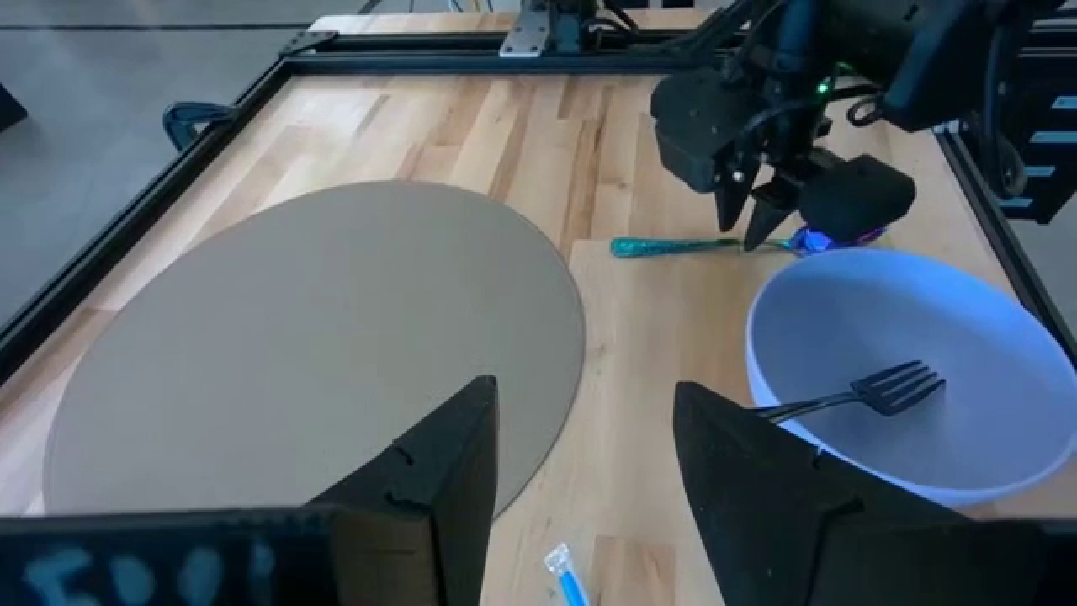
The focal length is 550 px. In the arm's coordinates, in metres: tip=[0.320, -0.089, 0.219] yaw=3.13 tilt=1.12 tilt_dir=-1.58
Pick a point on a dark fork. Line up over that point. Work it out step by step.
Dark fork: at (850, 396)
Spot straight below the gripper: below the image
Offset right in the image ≈ 0.166 m
Offset up in the image ≈ 0.121 m
Image right, in the arm's axes = (cos(yaw), sin(yaw)) = (cos(3.13), sin(3.13)) = (-1.000, 0.012)
Image up, in the arm's axes = (-sin(yaw), cos(yaw)) = (-0.012, -1.000)
Move = offset right × image right + offset up × image up = 0.166 × (-1.000, 0.012) + 0.121 × (-0.012, -1.000) = (-0.167, -0.119) m
New position = tip + move = (0.320, -0.089) + (-0.167, -0.119) = (0.153, -0.208) m
Length of the move = √((-0.167)² + (-0.119)²) = 0.205 m
Lined up before the move (within 0.02 m)? 0.205 ≥ 0.02, so no
